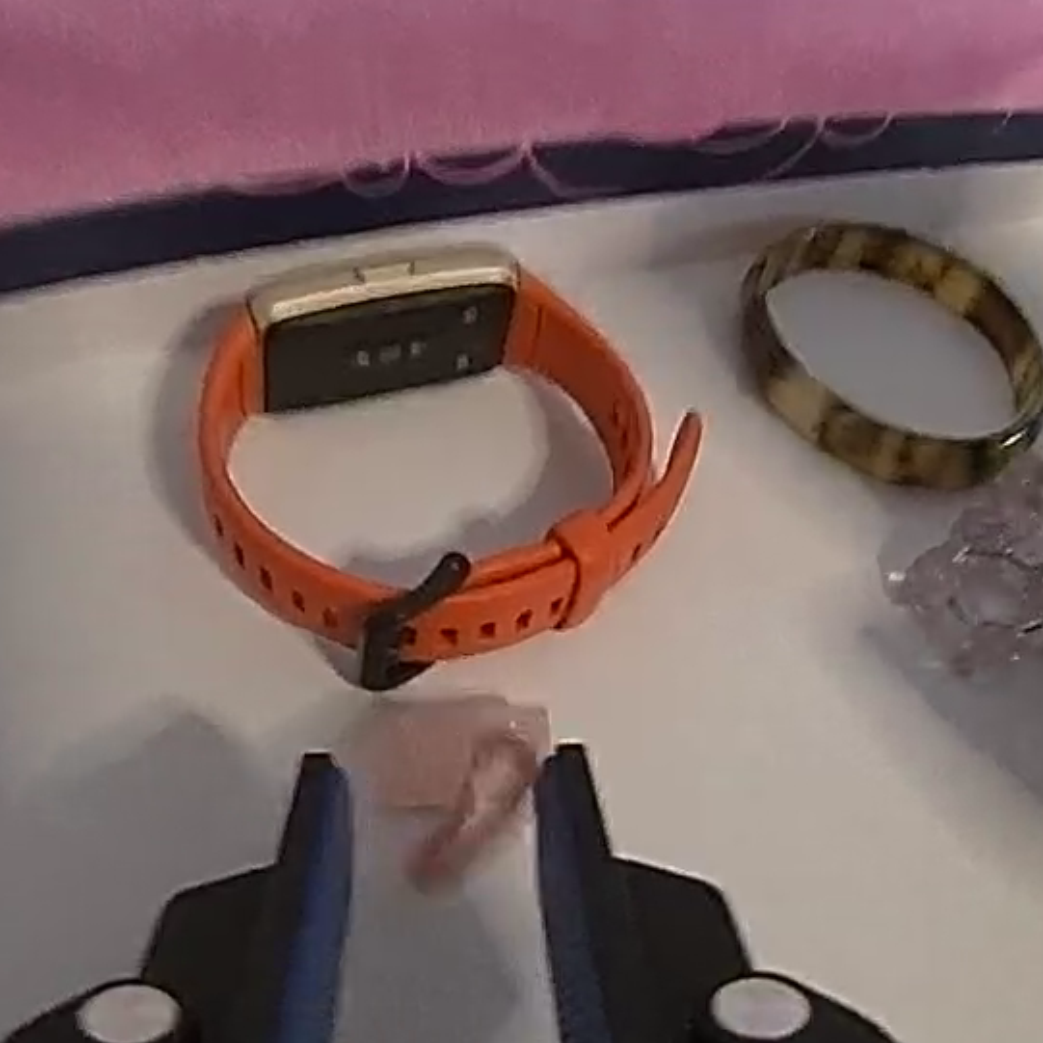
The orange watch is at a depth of 181 mm.
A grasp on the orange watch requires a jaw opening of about 67 mm.
